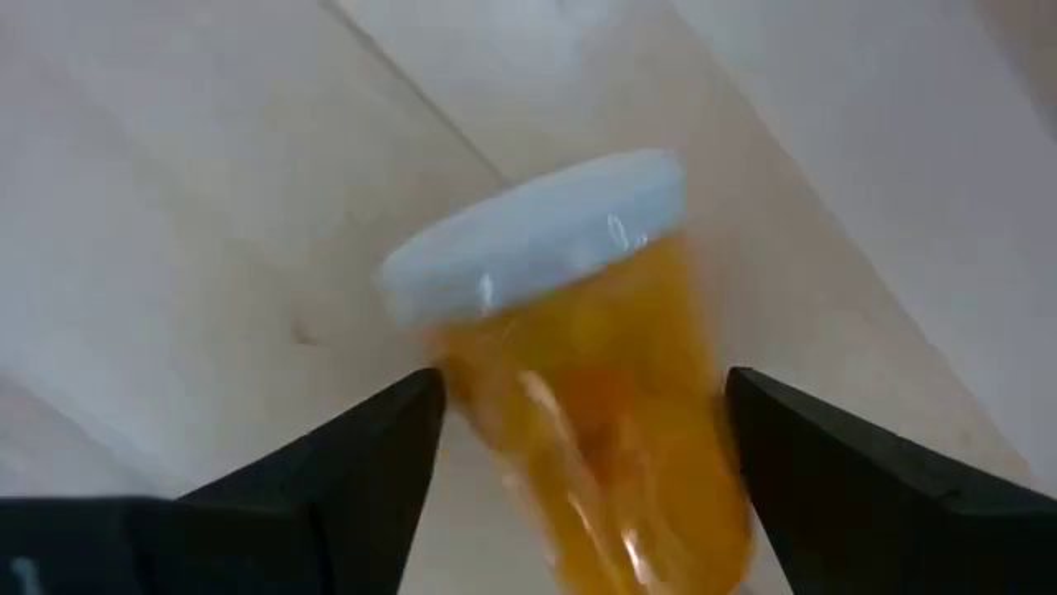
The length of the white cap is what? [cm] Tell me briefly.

I'd say 6.3 cm.

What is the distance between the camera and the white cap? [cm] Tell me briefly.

The camera is 9.3 cm from the white cap.

